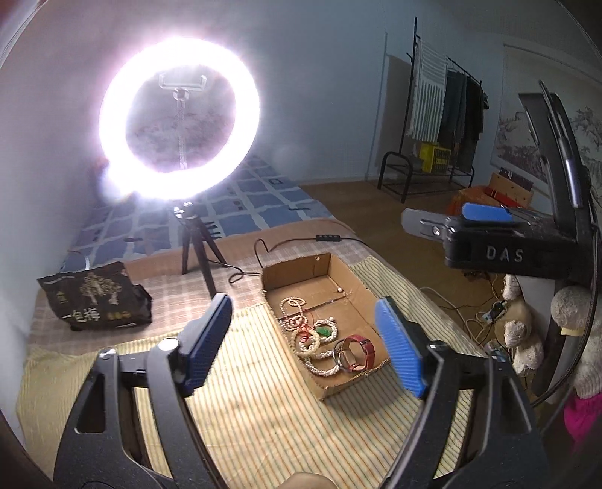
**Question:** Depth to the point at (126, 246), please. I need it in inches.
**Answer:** 22.3 in

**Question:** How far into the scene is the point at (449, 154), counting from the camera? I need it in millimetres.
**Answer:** 1923 mm

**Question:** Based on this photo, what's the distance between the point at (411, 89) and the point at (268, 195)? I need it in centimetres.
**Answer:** 155.4 cm

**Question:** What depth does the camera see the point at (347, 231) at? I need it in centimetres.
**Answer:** 72.1 cm

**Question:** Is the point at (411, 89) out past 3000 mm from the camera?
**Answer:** no

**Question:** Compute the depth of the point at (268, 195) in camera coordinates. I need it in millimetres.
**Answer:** 951 mm

